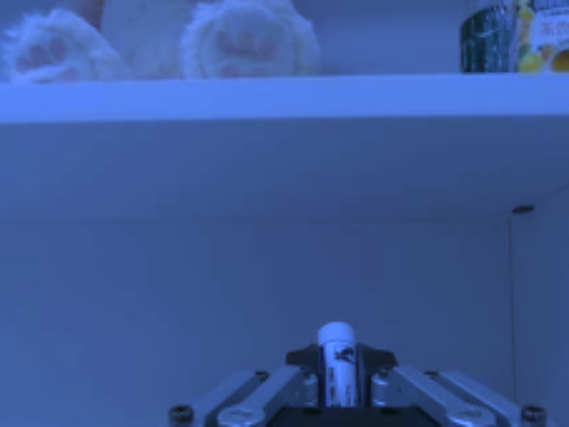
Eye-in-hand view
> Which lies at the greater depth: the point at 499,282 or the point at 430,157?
The point at 499,282
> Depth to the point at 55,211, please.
Around 42.7 centimetres
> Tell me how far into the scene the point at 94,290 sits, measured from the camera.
Around 46.2 centimetres
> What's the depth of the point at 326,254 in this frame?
Around 44.1 centimetres
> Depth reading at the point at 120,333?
Around 45.2 centimetres
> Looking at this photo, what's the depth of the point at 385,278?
Around 43.1 centimetres
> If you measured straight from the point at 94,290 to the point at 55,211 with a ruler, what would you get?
Around 7.9 centimetres
